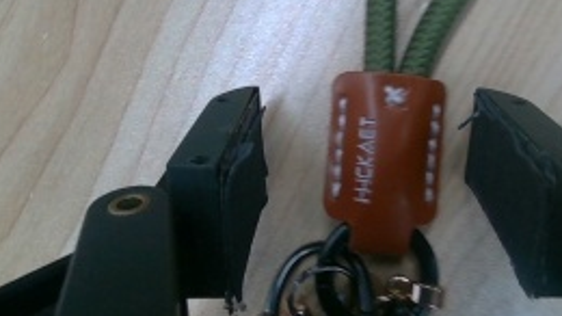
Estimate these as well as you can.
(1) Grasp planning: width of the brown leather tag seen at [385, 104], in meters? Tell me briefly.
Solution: The brown leather tag seen at [385, 104]: about 0.024 m.
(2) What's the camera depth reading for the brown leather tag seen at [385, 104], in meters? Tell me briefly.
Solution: The camera is 0.101 m from the brown leather tag seen at [385, 104].
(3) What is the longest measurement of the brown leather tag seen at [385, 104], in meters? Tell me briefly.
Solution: It's 0.040 m long.
